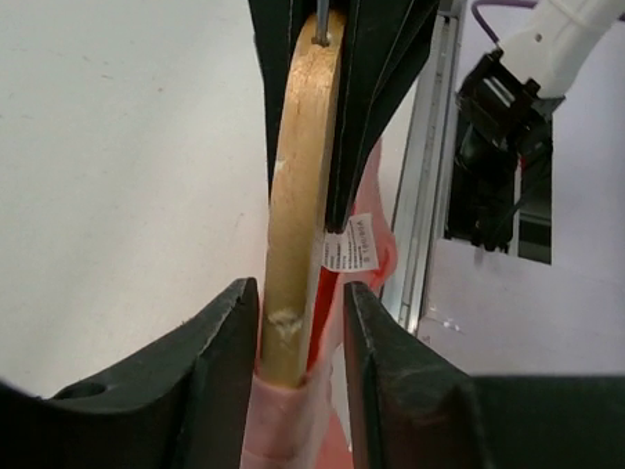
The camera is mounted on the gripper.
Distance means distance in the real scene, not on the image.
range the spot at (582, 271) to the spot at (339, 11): 50.9 cm
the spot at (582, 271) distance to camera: 56.0 cm
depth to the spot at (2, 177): 58.6 cm
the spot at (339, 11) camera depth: 14.3 cm
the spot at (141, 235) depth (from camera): 55.9 cm
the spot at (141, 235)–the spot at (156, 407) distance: 51.6 cm
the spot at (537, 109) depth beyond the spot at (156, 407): 41.9 cm
